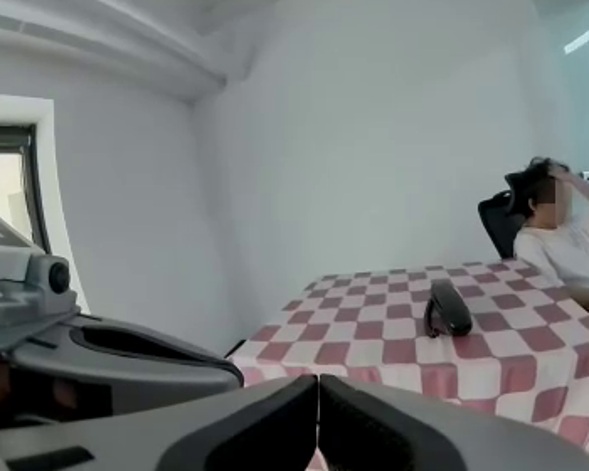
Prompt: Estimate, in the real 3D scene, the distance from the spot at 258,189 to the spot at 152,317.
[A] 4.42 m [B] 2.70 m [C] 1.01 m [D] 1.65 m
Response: [C] 1.01 m

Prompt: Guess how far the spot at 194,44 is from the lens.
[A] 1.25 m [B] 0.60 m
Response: [A] 1.25 m

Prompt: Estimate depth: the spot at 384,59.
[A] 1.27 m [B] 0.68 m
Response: [A] 1.27 m

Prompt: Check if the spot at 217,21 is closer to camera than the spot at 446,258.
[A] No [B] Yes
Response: [A] No

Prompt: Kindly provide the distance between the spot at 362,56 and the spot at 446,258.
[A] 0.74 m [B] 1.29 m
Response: [B] 1.29 m

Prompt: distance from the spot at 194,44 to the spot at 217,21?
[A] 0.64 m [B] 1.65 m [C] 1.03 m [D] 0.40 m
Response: [A] 0.64 m

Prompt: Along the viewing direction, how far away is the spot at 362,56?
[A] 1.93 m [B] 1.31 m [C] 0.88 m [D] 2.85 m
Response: [B] 1.31 m

